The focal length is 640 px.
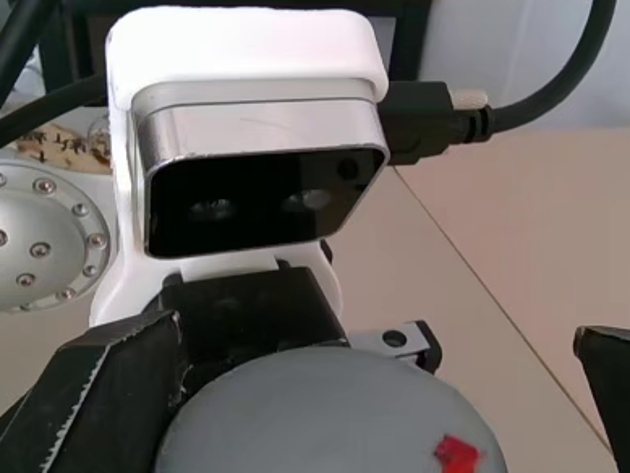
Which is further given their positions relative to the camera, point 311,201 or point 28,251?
point 28,251

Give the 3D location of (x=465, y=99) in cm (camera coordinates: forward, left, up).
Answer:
(14.6, -3.4, 3.1)

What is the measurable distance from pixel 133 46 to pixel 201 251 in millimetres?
44

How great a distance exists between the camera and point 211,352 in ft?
0.408

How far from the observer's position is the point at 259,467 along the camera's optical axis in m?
0.085

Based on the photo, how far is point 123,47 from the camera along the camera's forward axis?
4.14 inches

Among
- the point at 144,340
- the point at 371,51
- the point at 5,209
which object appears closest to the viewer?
the point at 144,340

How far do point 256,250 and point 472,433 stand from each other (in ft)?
0.225

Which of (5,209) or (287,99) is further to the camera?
(5,209)

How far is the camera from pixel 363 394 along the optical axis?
0.095m

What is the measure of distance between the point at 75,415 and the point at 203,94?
0.183 ft

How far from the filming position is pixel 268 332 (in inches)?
5.12

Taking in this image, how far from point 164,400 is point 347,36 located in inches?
2.68

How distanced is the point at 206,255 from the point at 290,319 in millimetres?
23

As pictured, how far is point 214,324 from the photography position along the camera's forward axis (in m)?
0.130

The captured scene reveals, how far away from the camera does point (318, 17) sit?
0.113m

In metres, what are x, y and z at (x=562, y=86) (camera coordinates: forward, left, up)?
(0.150, -0.058, 0.035)

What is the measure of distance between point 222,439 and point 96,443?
0.024 m

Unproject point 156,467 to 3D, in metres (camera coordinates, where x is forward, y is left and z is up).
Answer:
(0.083, 0.021, -0.030)

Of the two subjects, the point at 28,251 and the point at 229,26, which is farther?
the point at 28,251

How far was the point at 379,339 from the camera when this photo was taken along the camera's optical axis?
158mm

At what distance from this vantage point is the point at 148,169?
3.94 inches

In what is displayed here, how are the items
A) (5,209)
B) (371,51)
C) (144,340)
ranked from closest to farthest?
(144,340)
(371,51)
(5,209)
